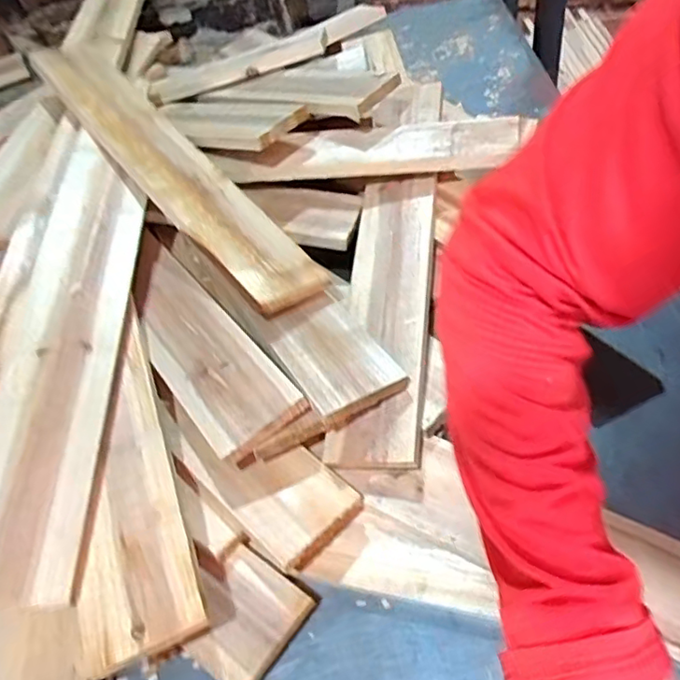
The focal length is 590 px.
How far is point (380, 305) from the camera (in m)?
0.555
